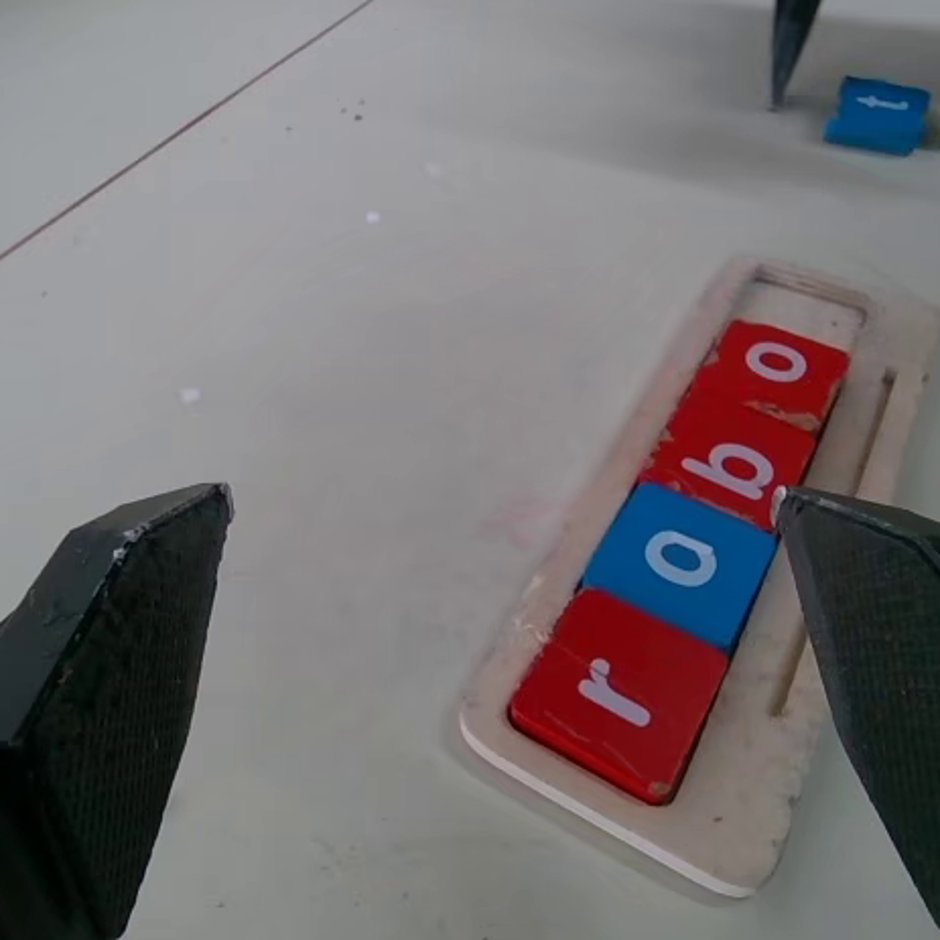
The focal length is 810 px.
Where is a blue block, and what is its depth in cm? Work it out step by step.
Pixel: (681, 559)
Edge pixels: (610, 528), (754, 594)
Apparent span = sqrt((754 - 610)**2 + (594 - 528)**2) = 158 px
Actual span ~ 3.2 cm
Distance from the camera = focal length * actual span / apparent span = 810 * 3.2 / 158 = 16.4 cm
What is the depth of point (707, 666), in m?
0.152
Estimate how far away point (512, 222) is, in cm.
26.7
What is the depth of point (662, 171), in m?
0.282
